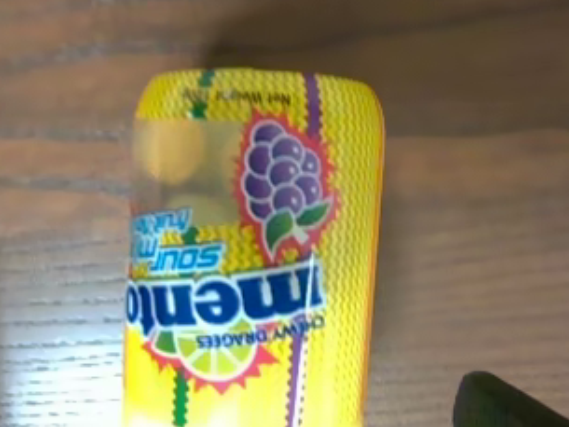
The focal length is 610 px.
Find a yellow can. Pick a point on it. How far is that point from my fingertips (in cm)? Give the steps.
Where the fingertips would meet: pixel (204, 422), depth ≈ 9.5 cm
Yellow can: pixel (258, 144), depth ≈ 11.6 cm
Ahead = object depth − fingertip depth = 11.6 − 9.5 = 2.1 cm
Right of the fingertips ≈ 1.0 cm
Down from the fingertips ≈ -4.6 cm
Straight-line distance = √(ahead² + right² + down²) = √(2.1² + 1.0² + (-4.6)²) = 5.2 cm
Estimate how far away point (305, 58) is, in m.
0.166
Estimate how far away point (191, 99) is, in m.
0.121
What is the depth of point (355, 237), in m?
0.122
